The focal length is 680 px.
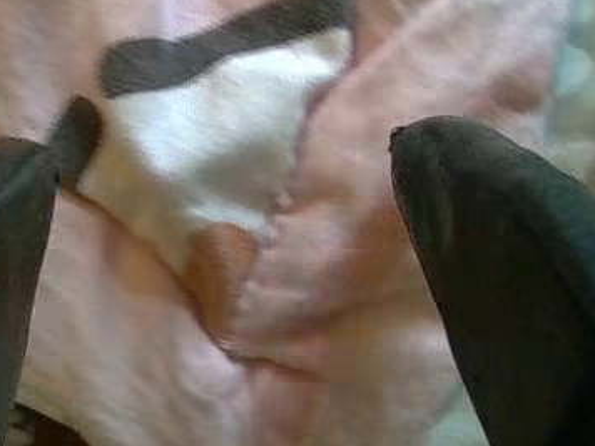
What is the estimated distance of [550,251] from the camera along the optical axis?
6.8 centimetres

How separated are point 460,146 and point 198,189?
0.05m

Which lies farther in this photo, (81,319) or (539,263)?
(81,319)

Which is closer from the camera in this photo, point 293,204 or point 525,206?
point 525,206

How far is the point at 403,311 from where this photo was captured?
0.12 metres

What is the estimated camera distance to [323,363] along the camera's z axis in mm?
125

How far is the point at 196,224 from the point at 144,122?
2.2 cm

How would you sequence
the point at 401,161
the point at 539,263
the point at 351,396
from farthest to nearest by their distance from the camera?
1. the point at 351,396
2. the point at 401,161
3. the point at 539,263

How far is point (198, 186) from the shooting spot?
0.408 ft

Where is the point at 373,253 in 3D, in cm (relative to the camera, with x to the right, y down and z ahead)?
(1.3, 0.5, 12.1)

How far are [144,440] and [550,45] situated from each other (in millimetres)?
107

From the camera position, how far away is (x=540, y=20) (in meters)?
0.12

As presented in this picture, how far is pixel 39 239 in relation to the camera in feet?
0.30

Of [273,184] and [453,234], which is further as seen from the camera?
[273,184]

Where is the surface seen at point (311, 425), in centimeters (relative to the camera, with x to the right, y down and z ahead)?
(0.2, 3.7, 12.9)

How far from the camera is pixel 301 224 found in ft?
0.40

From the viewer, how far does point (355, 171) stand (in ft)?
0.40

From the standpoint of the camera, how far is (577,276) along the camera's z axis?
0.215 feet

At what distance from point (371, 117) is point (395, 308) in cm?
3.4

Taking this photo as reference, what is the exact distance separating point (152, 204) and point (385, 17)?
5.6cm

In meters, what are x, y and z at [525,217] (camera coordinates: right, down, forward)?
(0.023, -0.001, 0.072)

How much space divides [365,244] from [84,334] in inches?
2.33

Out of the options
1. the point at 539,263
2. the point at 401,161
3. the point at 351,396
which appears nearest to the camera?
the point at 539,263
